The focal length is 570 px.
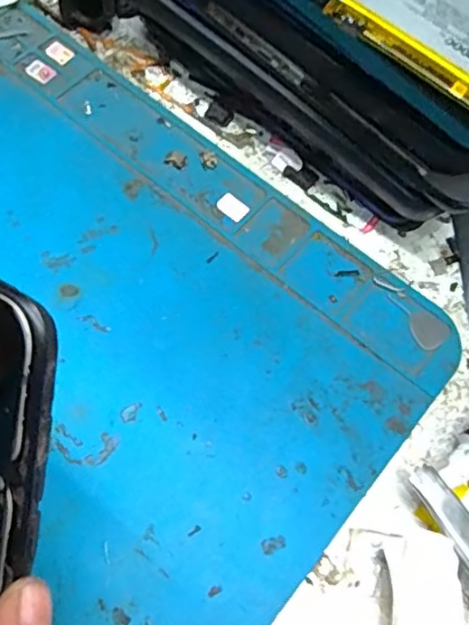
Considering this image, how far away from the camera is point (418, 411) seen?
0.711 feet

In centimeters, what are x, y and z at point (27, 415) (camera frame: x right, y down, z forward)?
(-3.8, 1.9, 10.1)

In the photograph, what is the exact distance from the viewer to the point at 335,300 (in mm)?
232

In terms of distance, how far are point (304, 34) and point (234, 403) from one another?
0.13 m

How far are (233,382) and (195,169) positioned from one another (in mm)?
97

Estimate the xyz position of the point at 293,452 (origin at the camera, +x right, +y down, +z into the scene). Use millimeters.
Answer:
(20, 50, 202)

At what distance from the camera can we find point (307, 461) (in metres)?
0.20

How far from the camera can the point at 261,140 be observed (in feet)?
0.86

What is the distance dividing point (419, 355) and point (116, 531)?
131mm

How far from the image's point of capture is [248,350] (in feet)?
0.71

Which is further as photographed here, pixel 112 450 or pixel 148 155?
pixel 148 155

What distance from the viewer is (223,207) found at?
0.797 feet

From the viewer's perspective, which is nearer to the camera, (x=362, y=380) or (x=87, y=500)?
(x=87, y=500)

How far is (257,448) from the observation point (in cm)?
20.1

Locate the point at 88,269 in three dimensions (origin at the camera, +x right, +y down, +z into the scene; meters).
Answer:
(-0.058, -0.017, 0.222)

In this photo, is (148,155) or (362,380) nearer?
(362,380)

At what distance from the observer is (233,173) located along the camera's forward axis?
0.25 m

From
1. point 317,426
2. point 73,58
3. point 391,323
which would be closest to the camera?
point 317,426

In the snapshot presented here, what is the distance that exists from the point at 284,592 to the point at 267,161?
0.575ft

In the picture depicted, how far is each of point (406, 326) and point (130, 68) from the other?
0.17 meters

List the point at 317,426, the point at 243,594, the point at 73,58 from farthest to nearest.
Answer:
the point at 73,58
the point at 317,426
the point at 243,594

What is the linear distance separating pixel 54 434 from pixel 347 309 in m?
0.12

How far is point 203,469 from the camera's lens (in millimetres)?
194
